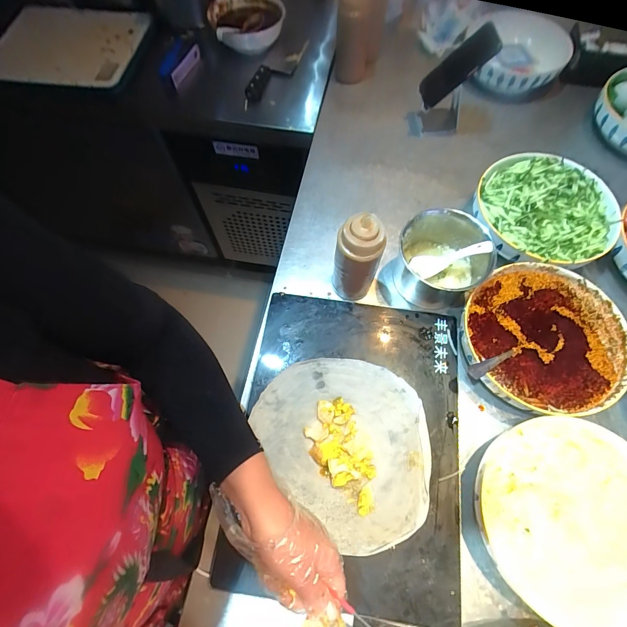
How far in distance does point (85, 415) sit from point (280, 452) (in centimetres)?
30.9

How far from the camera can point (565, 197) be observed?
60.7cm

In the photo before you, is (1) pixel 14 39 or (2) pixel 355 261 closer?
(2) pixel 355 261

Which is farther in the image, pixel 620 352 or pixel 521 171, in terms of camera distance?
pixel 521 171

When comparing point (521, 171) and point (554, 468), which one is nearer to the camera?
point (554, 468)

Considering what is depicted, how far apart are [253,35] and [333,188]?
42.8cm

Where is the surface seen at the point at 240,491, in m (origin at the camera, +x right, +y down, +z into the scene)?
(-0.068, 0.166, 0.320)

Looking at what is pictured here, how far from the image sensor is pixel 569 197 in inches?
23.85

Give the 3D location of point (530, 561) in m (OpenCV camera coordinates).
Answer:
(0.254, 0.291, 0.403)

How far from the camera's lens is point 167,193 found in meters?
1.03

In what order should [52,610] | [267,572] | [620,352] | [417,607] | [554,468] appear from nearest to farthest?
1. [52,610]
2. [267,572]
3. [417,607]
4. [554,468]
5. [620,352]

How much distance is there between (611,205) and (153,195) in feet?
3.71

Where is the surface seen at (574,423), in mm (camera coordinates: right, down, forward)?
(338, 142, 444)

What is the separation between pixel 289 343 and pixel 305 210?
0.28m

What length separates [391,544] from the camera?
423 millimetres

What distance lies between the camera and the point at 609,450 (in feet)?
1.41

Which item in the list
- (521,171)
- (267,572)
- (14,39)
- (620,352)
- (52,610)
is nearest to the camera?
(52,610)

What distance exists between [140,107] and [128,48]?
0.12 meters

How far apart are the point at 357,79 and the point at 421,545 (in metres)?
0.88

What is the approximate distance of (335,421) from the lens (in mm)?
477

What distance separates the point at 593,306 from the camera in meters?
0.52

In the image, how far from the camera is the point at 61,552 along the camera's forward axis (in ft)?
0.60

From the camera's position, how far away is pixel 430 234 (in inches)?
23.21
